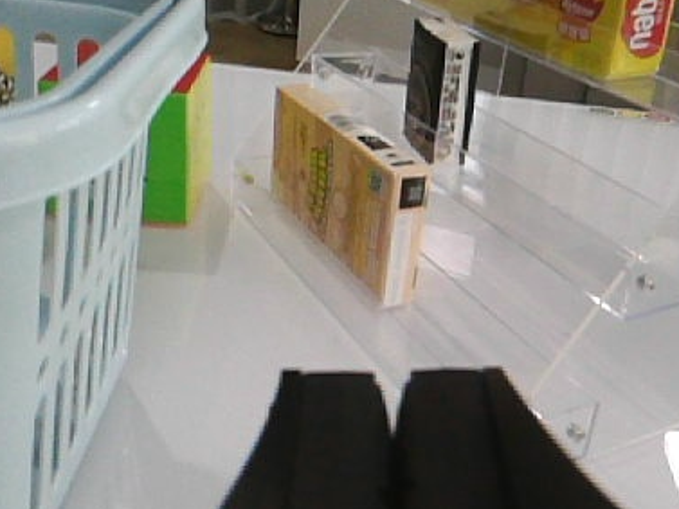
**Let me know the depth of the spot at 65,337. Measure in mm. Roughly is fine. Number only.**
309

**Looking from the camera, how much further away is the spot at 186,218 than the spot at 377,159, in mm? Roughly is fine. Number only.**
97

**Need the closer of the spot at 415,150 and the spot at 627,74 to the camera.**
spot at 627,74

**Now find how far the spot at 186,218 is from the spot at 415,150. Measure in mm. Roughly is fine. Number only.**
158

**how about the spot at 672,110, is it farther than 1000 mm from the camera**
no

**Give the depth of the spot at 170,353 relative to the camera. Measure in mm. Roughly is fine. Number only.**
459

